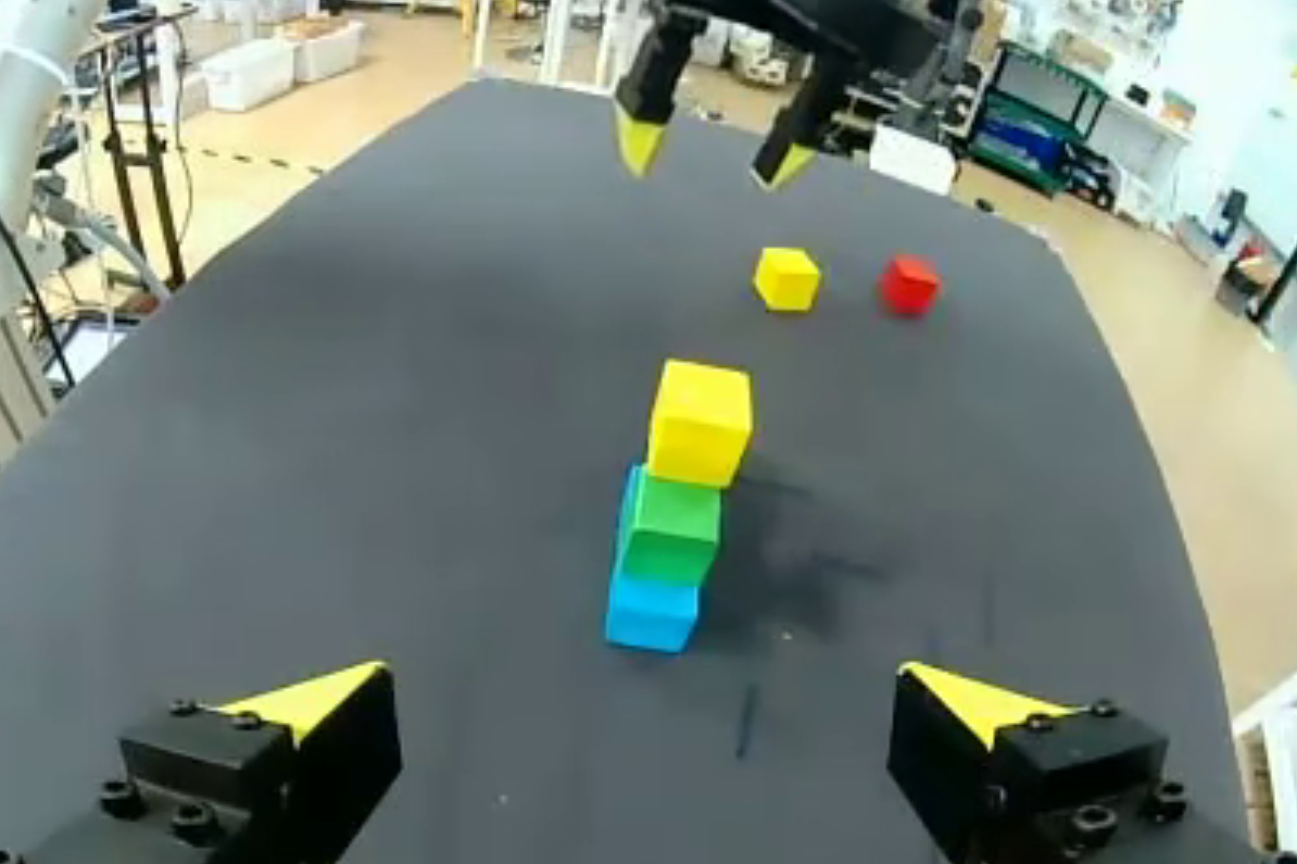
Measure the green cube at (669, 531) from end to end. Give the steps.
True size ≈ 3.5 cm
Edges: (660, 580), (679, 484)
Size in the image = √((679 - 660)² + (580 - 484)²) = 98 px
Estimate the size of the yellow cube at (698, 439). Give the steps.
True size ≈ 4.0 cm
Edges: (692, 480), (710, 367)
Size in the image = √((710 - 692)² + (480 - 367)²) = 114 px
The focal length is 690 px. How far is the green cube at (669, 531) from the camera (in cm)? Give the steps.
Distance = focal length × true size / size in the image = 690 × 3.5 / 98 = 24.6 cm
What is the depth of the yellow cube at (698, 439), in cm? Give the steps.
Distance = focal length × true size / size in the image = 690 × 4.0 / 114 = 24.2 cm
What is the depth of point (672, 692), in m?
0.25
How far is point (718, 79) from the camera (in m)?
3.16
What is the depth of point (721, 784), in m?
0.23
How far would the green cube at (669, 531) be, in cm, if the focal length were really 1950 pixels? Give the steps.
Distance = focal length × true size / size in the image = 1950 × 3.5 / 98 = 69.6 cm
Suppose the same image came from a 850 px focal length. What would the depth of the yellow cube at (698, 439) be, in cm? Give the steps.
Distance = focal length × true size / size in the image = 850 × 4.0 / 114 = 29.8 cm
